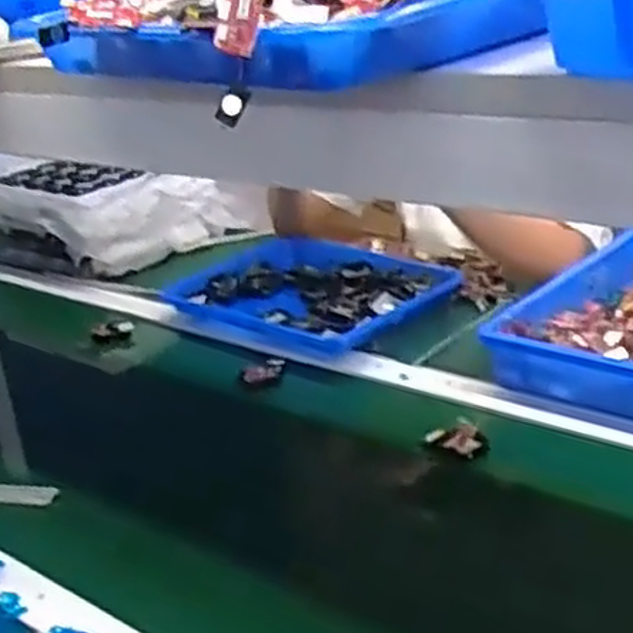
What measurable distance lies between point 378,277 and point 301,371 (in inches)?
7.34

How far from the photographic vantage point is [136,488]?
155.1 cm

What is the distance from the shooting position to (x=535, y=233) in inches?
47.18

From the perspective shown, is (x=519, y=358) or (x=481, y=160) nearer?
(x=481, y=160)

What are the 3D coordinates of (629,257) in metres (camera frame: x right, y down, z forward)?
(0.364, -0.069, 1.147)

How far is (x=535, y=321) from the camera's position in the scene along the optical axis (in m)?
0.977

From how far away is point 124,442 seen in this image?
4.912 ft

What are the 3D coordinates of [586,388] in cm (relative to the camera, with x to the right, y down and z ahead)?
(24.4, 6.4, 89.7)

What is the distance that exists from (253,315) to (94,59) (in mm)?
724

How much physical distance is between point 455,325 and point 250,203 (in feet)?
1.493

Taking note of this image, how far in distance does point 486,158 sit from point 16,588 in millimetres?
552

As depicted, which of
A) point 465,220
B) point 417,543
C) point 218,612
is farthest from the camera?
point 417,543

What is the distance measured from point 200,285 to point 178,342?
0.470 ft

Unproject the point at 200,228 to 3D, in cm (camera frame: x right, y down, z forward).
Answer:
(-16.8, -12.8, 143.9)

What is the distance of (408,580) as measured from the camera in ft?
4.576

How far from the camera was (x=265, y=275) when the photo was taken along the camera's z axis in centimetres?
124.0

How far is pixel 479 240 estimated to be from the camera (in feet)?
3.960

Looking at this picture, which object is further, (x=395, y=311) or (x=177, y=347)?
(x=177, y=347)

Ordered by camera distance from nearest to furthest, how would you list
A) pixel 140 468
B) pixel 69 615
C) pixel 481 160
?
pixel 481 160 < pixel 69 615 < pixel 140 468

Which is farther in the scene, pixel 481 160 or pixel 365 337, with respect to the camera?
pixel 365 337

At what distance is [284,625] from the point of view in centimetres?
105.1

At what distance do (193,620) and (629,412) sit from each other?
474 millimetres

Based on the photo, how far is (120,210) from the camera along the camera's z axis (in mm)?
1350
